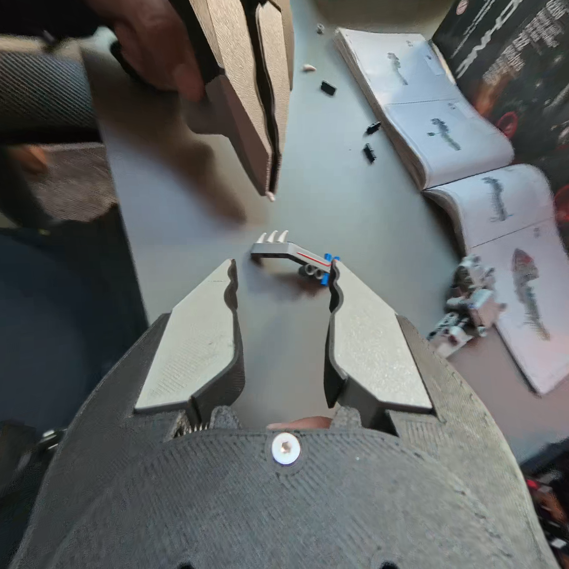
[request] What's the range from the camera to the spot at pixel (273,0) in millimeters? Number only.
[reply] 138
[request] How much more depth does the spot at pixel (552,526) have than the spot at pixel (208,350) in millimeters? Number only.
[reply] 66
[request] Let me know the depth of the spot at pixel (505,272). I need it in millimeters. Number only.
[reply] 213
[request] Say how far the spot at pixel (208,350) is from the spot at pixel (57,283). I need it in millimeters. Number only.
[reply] 178
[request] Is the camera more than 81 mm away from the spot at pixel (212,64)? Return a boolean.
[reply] True
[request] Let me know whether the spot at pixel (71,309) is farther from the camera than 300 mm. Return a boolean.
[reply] False
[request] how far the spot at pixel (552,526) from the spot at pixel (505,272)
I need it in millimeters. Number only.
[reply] 174
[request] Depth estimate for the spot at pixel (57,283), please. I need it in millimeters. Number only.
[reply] 178
